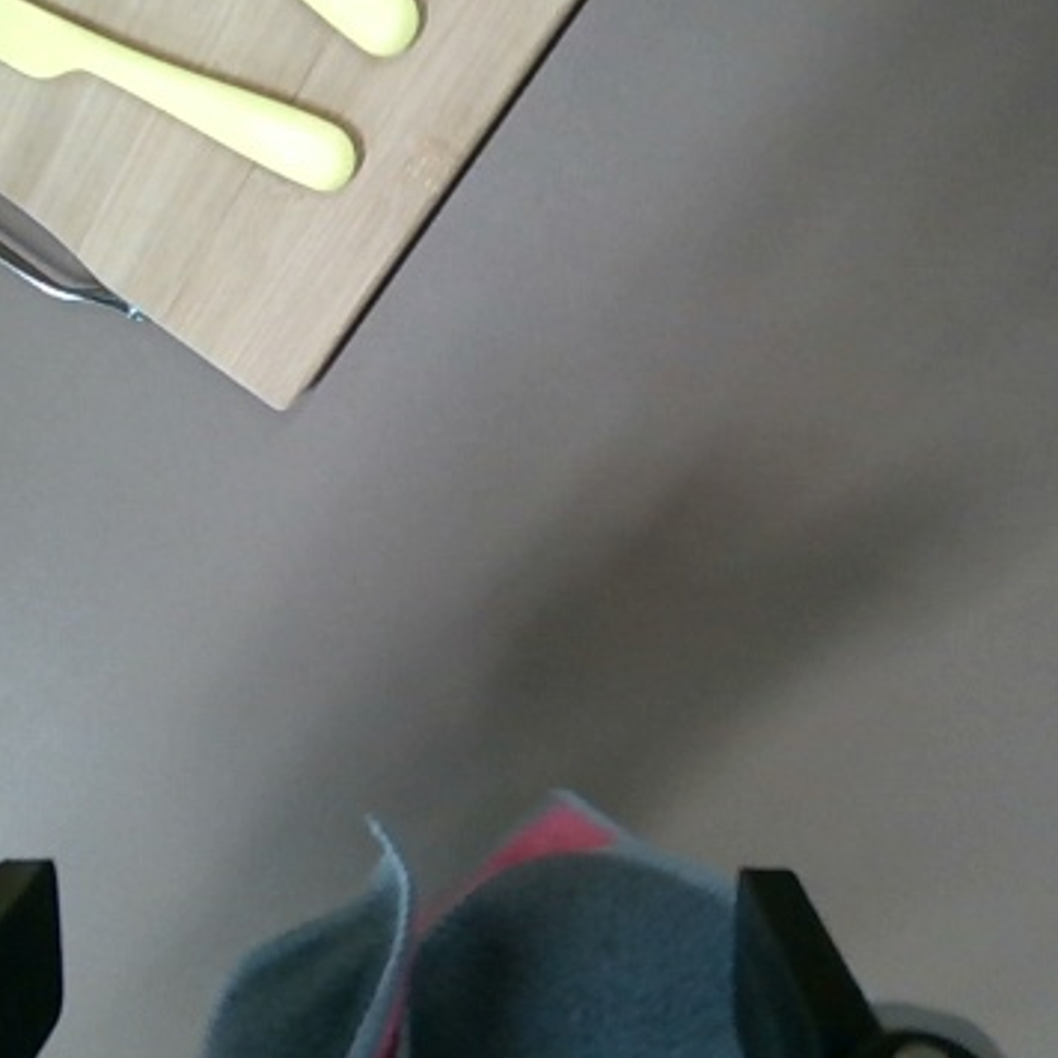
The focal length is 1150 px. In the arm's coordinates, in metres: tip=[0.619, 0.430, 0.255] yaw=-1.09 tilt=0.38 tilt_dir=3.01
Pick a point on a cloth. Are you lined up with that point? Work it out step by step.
Cloth: pixel (476, 1017)
Going straight down, the gripper lands at: (612, 343)
Error right in the picture: about 0.009 m (measured parallel to the ground, though from here the point appears left of the landing spot)
Error up in the picture: about -0.033 m
Picture right, in the arm's axes = (cos(yaw), sin(yaw)) = (cos(-1.09), sin(-1.09)) = (0.462, -0.887)
Picture up, in the arm's axes = (-sin(yaw), cos(yaw)) = (0.887, 0.462)
Move = error right * picture right + error up * picture up = 0.009 * (0.462, -0.887) + (-0.033) * (0.887, 0.462) = (-0.025, -0.023) m
New position = tip + move = (0.619, 0.430) + (-0.025, -0.023) = (0.594, 0.407) m
Length of the move = sqrt((-0.025)^2 + (-0.023)^2) = 0.034 m
Lined up (within 0.02 m)? 0.034 >= 0.02, so no
